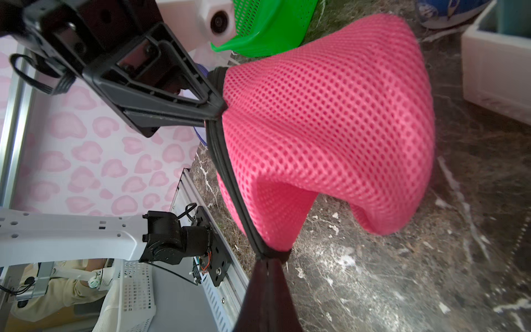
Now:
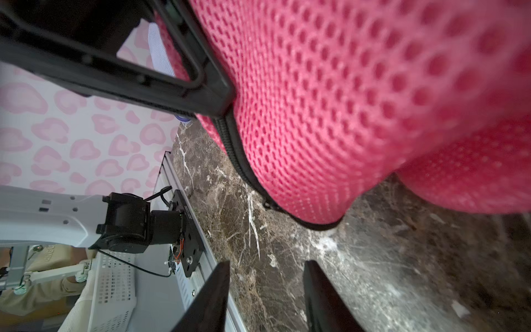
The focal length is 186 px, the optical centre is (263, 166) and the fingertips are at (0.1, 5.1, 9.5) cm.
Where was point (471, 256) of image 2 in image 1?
[450, 272]
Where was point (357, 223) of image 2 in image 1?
[370, 246]
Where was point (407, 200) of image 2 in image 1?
[407, 230]
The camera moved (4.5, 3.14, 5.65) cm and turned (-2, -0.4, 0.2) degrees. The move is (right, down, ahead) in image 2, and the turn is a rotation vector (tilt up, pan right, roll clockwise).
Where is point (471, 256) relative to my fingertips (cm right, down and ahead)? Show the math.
In image 1: (450, 272)
Lens distortion: small, but non-square pixels can throw off triangulation
Estimated depth: about 10.8 cm
Right of the camera: about 12.1 cm
Down from the camera: about 4.9 cm
Offset = (right, down, depth) - fingertips = (12.1, 4.9, 10.8) - (0.1, 5.1, 9.5) = (12.0, -0.2, 1.3) cm
Would closing now pinch that exact spot? no
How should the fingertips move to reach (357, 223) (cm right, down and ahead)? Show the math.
In image 1: (370, 246)
Lens distortion: small, but non-square pixels can throw off triangulation
Estimated depth: about 15.6 cm
Right of the camera: about 7.9 cm
Down from the camera: about 4.5 cm
Offset = (right, down, depth) - fingertips = (7.9, 4.5, 15.6) - (0.1, 5.1, 9.5) = (7.8, -0.6, 6.1) cm
Would closing now pinch that exact spot? no
